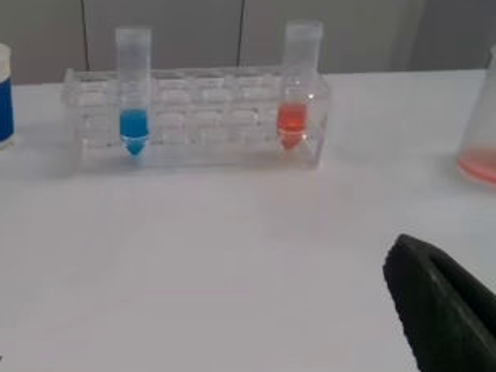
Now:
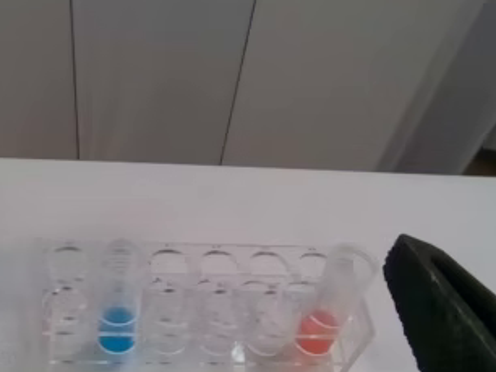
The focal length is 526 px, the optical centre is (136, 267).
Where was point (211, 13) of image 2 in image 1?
[205, 48]
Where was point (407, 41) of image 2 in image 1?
[371, 40]
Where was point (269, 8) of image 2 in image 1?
[253, 37]
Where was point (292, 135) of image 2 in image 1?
hidden
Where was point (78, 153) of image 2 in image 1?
hidden
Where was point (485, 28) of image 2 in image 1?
[440, 35]
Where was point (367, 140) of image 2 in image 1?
hidden
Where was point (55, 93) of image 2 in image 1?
hidden
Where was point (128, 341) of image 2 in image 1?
[141, 130]
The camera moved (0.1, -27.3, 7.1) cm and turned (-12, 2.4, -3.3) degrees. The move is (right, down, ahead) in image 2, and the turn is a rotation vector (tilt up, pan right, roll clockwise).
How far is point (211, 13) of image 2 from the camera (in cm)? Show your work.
Match in image 1: (205, 48)
Lens distortion: small
Corrected for the turn = (205, 48) rotated by (12, -2.4, 3.3) degrees = (207, -90)
Disparity in y = -90 - 13 = -103 px
Pixels from centre = -90 - 267 = -357 px
Depth = (focal length · move down - pixels from centre · move ahead) / disparity = (526 · (-27.3) - (-357) · 7.1) / (-103) = (-14359.8 - (-2534.7)) / (-103) = -11825.1 / (-103) = 114.8 cm
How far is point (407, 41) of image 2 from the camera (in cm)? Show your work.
Match in image 1: (371, 40)
Lens distortion: small
Corrected for the turn = (371, 40) rotated by (12, -2.4, 3.3) degrees = (389, -84)
Disparity in y = -84 - 41 = -125 px
Pixels from centre = -84 - 267 = -351 px
Depth = (focal length · move down - pixels from centre · move ahead) / disparity = (526 · (-27.3) - (-351) · 7.1) / (-125) = (-14359.8 - (-2492.1)) / (-125) = -11867.7 / (-125) = 94.9 cm
